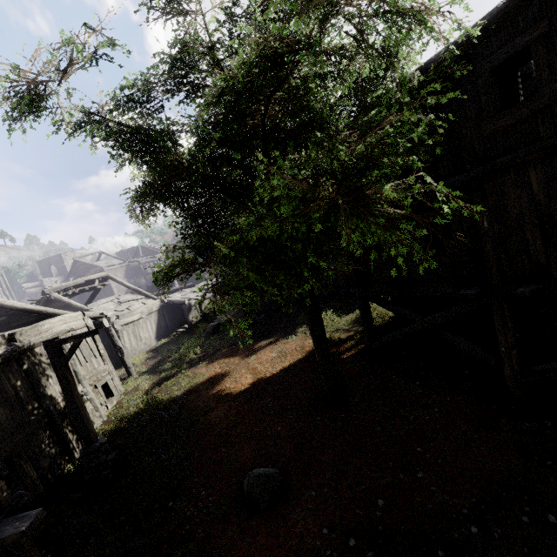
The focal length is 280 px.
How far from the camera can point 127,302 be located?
21.9m

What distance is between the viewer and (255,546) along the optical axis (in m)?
5.81

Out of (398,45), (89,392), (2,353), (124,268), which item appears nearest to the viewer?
(398,45)

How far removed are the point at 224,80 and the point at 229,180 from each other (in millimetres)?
2958

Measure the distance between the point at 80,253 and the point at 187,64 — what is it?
70.3 m

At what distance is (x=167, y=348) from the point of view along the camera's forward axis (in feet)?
66.9

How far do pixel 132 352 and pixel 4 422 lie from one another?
1192cm

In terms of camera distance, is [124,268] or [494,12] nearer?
[494,12]

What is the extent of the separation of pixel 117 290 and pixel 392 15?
50.2 m

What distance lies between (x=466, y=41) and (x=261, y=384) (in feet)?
40.7

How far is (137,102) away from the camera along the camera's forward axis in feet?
18.9

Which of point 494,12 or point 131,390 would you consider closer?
point 494,12

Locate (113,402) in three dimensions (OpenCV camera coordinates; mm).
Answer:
(-8207, 6172, 13859)

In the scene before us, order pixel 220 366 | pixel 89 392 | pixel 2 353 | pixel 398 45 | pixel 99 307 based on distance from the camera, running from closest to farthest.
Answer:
pixel 398 45, pixel 2 353, pixel 89 392, pixel 220 366, pixel 99 307

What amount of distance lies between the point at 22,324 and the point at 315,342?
47.1ft

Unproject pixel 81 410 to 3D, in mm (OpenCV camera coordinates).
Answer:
(-6171, 4128, 8719)

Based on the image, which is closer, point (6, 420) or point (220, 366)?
point (6, 420)

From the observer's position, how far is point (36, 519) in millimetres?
4996

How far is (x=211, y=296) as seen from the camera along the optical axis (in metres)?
27.5

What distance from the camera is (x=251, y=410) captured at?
409 inches

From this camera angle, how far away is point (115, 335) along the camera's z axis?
647 inches

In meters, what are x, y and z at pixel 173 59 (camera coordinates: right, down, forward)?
(-2.27, -4.74, 6.03)

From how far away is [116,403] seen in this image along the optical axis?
14.0m
